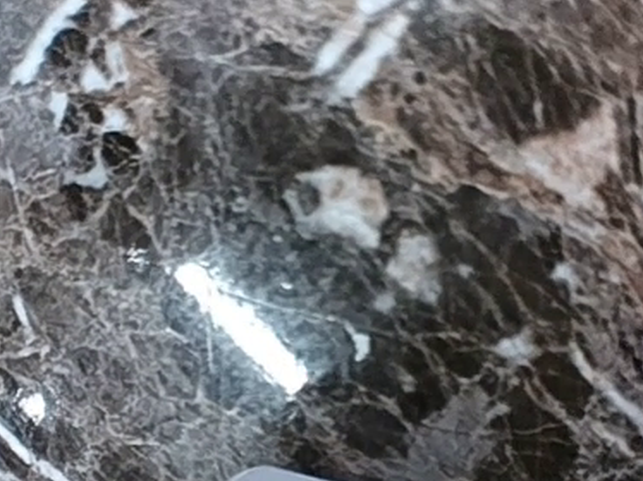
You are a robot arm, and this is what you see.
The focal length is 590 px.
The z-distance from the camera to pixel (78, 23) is 10.6 cm.
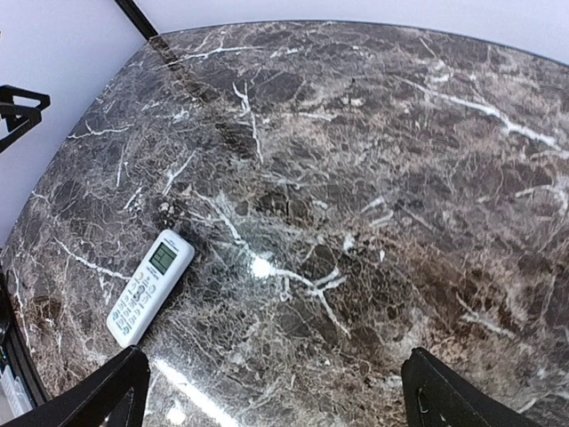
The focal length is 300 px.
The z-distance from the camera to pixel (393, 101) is 30.0 cm.
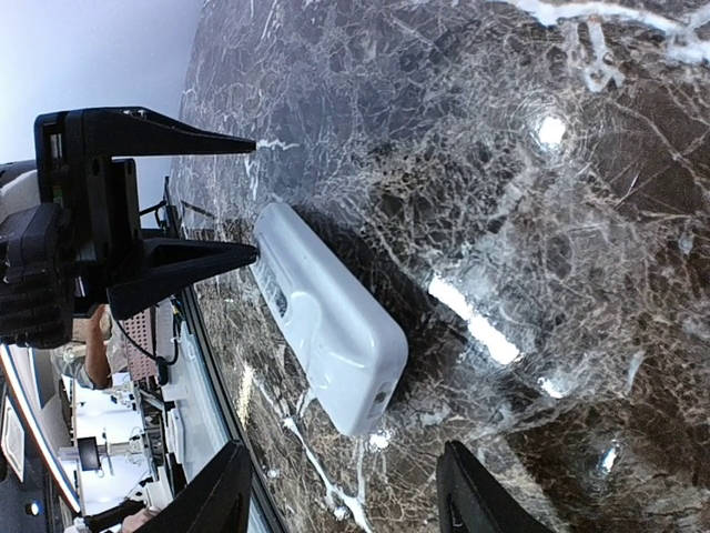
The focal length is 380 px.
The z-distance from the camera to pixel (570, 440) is 8.1 cm.
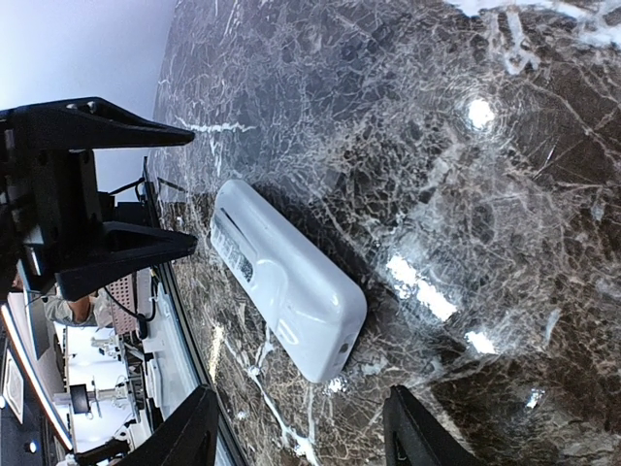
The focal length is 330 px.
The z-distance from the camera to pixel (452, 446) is 5.9 cm.
